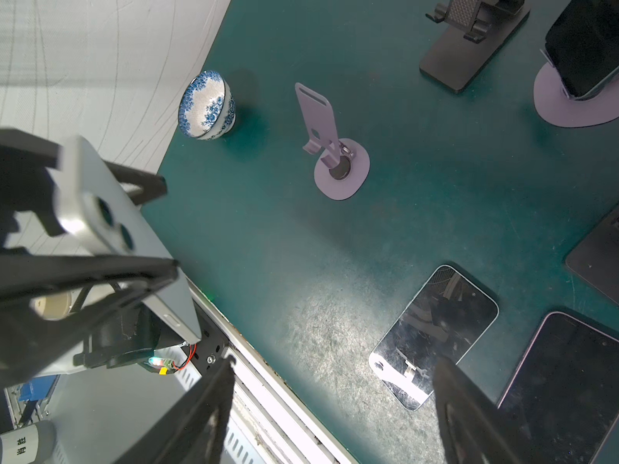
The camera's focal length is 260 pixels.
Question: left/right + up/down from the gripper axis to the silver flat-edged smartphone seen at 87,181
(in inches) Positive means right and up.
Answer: (-4.5, 1.9)

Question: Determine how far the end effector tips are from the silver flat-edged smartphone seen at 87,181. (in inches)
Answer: 5.4

